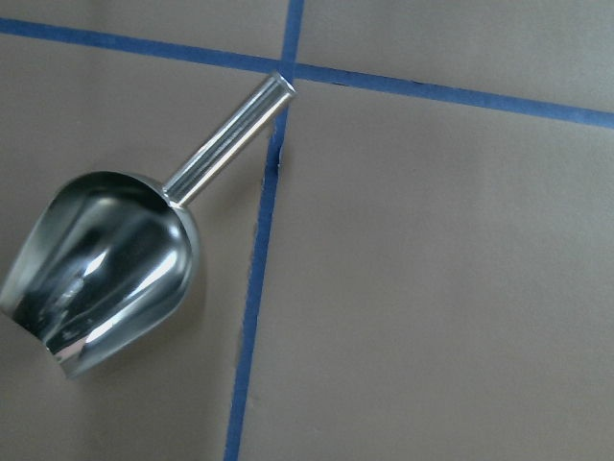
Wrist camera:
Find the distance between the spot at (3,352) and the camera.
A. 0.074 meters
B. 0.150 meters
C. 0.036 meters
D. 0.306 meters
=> D.
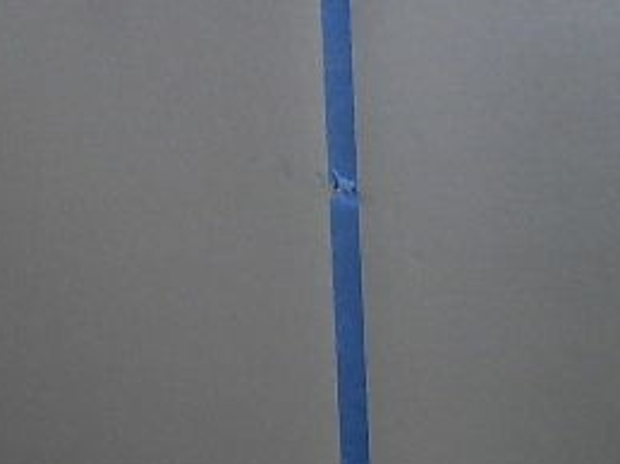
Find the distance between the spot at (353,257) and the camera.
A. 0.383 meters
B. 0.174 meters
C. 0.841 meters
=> A.
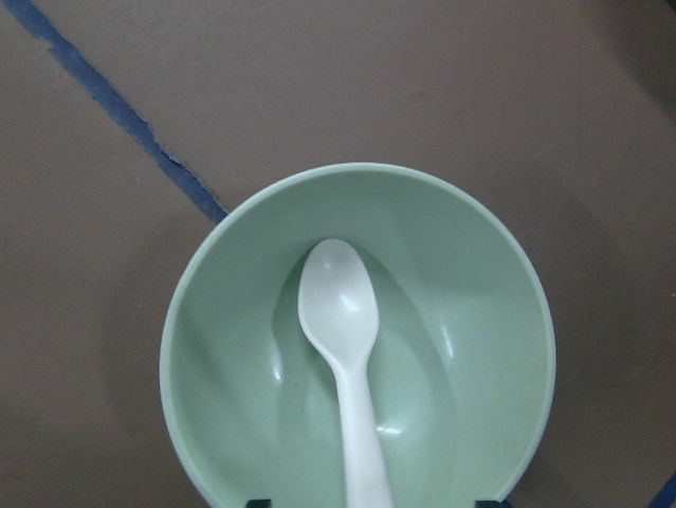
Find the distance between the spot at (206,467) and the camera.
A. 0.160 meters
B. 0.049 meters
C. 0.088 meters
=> A.
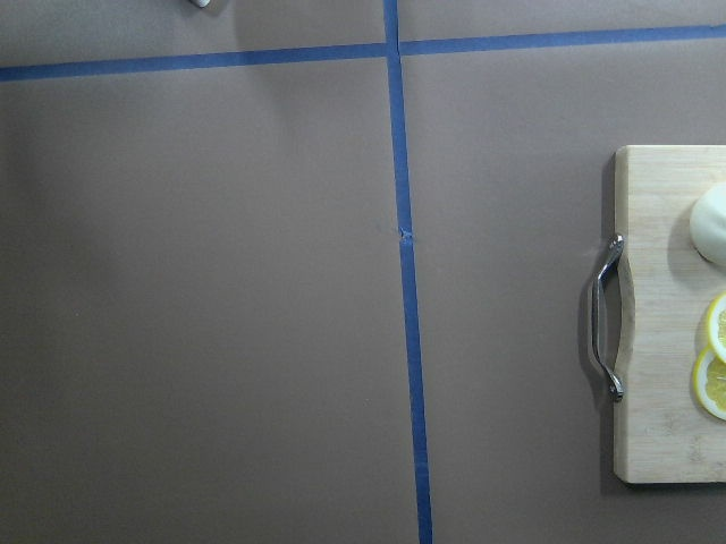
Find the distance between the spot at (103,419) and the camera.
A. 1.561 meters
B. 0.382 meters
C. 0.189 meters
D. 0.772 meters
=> B.
